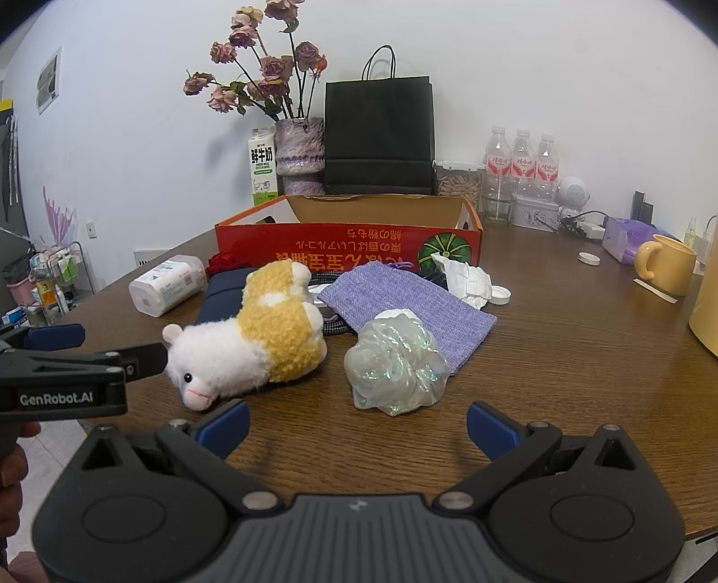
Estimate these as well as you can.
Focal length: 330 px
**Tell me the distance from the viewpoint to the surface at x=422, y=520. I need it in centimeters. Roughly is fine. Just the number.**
5

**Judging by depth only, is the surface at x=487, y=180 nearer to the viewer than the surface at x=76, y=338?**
no

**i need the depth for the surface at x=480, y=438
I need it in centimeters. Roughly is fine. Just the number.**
12

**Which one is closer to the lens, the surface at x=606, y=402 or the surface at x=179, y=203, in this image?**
surface at x=606, y=402

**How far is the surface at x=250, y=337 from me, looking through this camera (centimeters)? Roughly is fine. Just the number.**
21

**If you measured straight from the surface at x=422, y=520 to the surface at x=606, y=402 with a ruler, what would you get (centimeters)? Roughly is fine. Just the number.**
24

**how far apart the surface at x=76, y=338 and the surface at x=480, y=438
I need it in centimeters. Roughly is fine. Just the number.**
28

